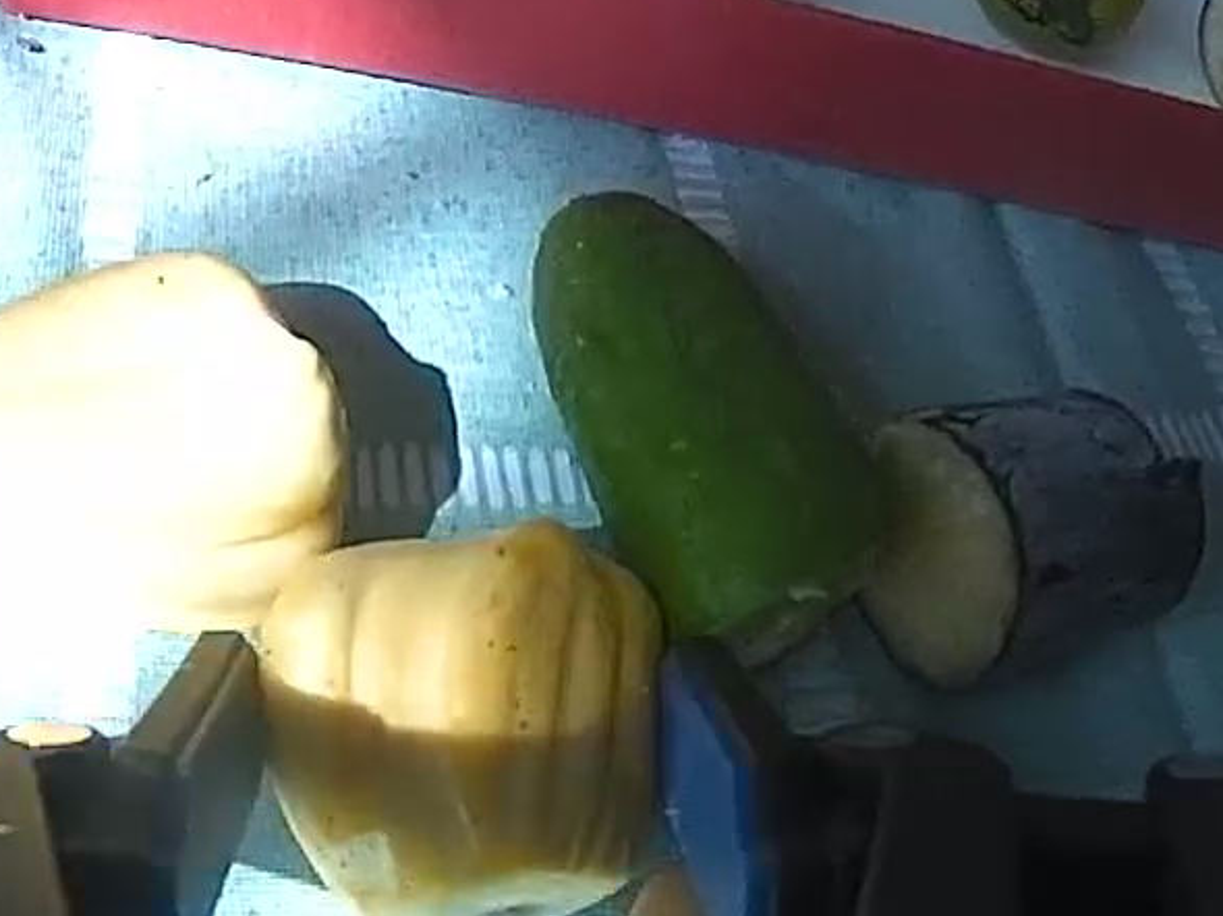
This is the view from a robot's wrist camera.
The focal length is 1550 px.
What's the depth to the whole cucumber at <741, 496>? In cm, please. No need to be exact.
17 cm
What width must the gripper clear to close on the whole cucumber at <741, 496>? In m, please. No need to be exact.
0.03 m
